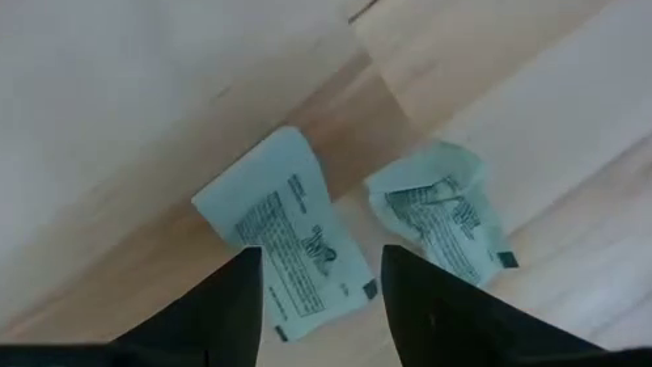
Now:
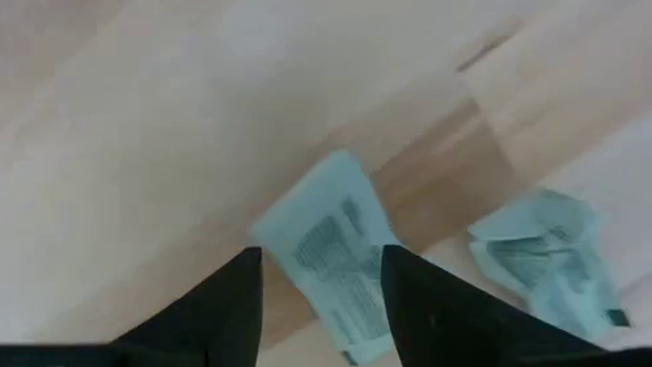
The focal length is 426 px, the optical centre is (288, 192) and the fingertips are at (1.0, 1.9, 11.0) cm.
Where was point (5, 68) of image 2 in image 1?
out of view
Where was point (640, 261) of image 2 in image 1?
[525, 205]
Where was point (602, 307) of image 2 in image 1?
[493, 250]
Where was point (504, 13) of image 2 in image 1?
out of view
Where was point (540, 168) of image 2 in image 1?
[432, 119]
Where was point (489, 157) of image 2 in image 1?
[384, 108]
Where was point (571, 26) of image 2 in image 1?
out of view
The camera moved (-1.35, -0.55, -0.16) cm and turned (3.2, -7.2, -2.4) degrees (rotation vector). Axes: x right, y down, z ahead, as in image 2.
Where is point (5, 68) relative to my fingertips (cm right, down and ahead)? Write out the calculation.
Match in image 1: out of view, so can't triangulate
Depth ~ 11.1 cm
Right of the camera = (x - centre x) * depth / focal length = (5 - 288) * 11.1 / 426 = -7.4 cm
Down from the camera = (y - centre y) * depth / focal length = (68 - 192) * 11.1 / 426 = -3.2 cm
From the fingertips = (right, down, depth) - fingertips = (-7.4, -3.2, 11.1) - (1.0, 1.9, 11.0) = (-8.4, -5.1, 0.1) cm
Is that point where the fingertips would close? no
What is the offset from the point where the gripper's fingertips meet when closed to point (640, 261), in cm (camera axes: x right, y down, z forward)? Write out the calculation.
Match in image 1: (525, 205)
Lens distortion: small, but the parallax is too slight for a reliable depth
Depth ~ 12.4 cm
Right of the camera ~ 10.4 cm
Down from the camera ~ 2.0 cm
From the fingertips = (right, down, depth) - fingertips = (10.4, 2.0, 12.4) - (1.0, 1.9, 11.0) = (9.4, 0.1, 1.4) cm
Is that point where the fingertips would close? no
